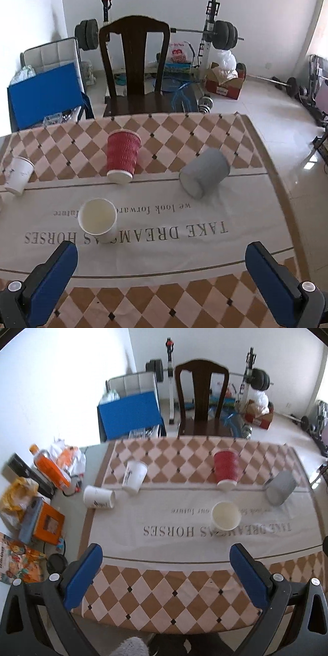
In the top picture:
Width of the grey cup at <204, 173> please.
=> Around 8.0 centimetres across.
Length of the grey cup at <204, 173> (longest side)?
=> I'd guess 12.5 centimetres.
